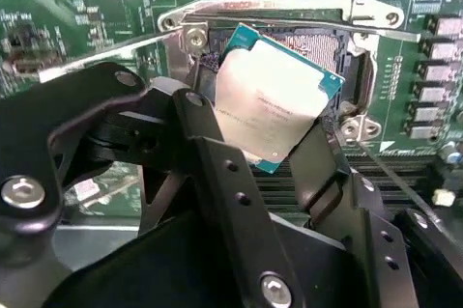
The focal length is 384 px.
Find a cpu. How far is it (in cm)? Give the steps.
Pixel: (273, 94)
Opposite edges: (216, 77), (310, 127)
Span in the image = sqrt((310 - 216)^2 + (127 - 77)^2) = 106 px
Actual span: about 4.2 cm
Depth = focal length * actual span / span in the image = 384 * 4.2 / 106 = 15.2 cm
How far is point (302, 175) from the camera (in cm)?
14.4
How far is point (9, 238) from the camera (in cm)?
5.8
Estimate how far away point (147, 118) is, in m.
0.104
